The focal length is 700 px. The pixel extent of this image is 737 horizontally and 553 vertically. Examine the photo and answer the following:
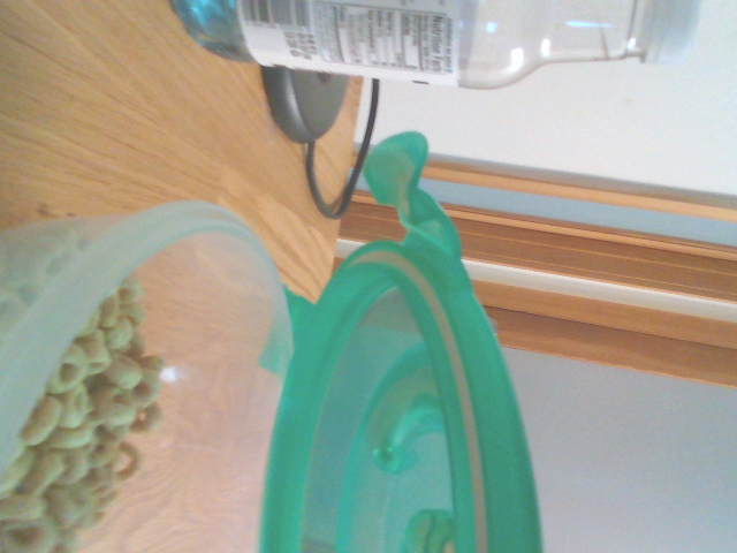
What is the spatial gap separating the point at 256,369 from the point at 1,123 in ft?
0.841

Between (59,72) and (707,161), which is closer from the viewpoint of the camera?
(59,72)

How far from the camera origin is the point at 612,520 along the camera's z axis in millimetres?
1988

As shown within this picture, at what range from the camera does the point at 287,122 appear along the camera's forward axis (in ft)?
1.380

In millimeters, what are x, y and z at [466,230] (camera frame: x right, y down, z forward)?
(259, -105, 1862)

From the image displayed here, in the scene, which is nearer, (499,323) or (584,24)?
(584,24)

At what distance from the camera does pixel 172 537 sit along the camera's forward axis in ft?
1.264

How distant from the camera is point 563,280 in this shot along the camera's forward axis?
1.837m

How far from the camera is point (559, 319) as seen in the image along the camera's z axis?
79.29 inches

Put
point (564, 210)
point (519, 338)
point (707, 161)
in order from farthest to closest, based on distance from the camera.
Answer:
point (519, 338) → point (564, 210) → point (707, 161)

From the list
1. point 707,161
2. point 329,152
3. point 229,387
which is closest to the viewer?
point 229,387

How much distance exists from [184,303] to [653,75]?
51.9 centimetres

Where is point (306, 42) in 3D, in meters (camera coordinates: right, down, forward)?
(-0.025, -0.090, 0.276)

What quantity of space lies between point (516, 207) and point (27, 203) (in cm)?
155.7

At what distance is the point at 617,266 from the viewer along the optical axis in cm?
175.6

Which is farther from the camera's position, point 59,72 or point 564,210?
point 564,210

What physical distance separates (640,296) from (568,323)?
248mm

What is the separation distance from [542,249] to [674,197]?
909mm

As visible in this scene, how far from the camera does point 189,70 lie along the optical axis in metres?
0.317

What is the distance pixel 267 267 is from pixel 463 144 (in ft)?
1.692

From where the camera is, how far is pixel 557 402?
203.2 centimetres

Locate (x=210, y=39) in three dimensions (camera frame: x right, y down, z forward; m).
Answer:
(-0.067, -0.097, 0.296)

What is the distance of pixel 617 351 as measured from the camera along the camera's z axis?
196.8cm
